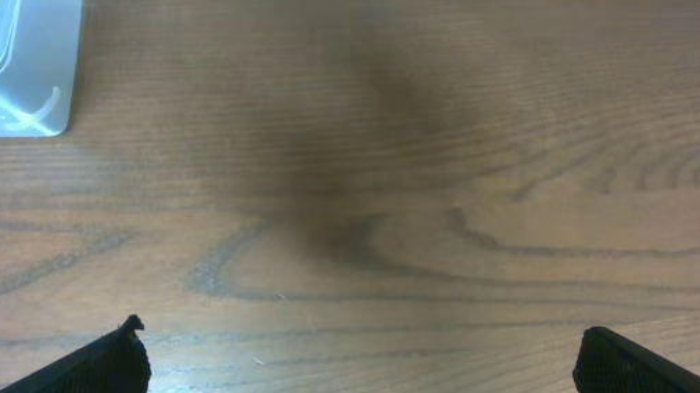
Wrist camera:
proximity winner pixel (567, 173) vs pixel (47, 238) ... Pixel (47, 238).
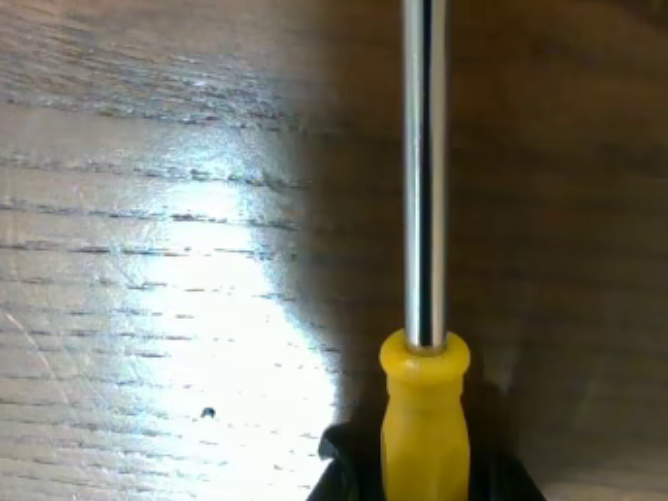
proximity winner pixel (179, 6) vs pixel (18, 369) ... Pixel (179, 6).
